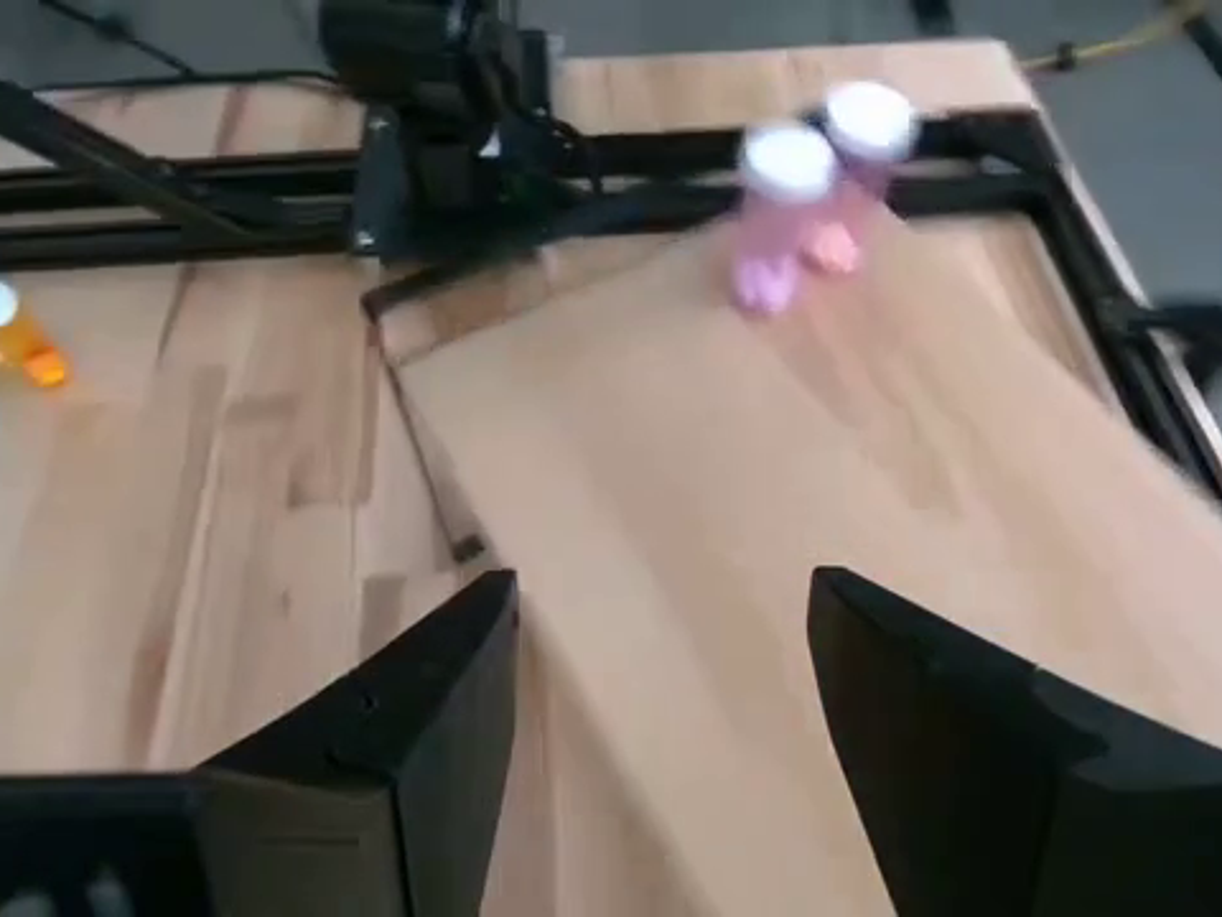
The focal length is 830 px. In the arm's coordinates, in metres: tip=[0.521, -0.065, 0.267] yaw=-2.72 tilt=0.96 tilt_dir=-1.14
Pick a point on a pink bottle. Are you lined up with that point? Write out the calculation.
Pink bottle: pixel (790, 164)
Where the gripper would land if lowered vertically: (648, 802)
Gap right in the image ≈ 0.044 m
Gap up in the image ≈ 0.163 m
Image right, in the arm's axes = (cos(yaw), sin(yaw)) = (cos(-2.72), sin(-2.72)) = (-0.912, -0.409)
Image up, in the arm's axes = (-sin(yaw), cos(yaw)) = (0.409, -0.912)
Move = gap right * image right + gap up * image up = 0.044 * (-0.912, -0.409) + 0.163 * (0.409, -0.912) = (0.027, -0.167) m
Goal = tip + move = (0.521, -0.065) + (0.027, -0.167) = (0.548, -0.232) m
Length of the move = sqrt(0.027^2 + (-0.167)^2) = 0.169 m
Lined up (within 0.02 m)? 0.169 >= 0.02, so no
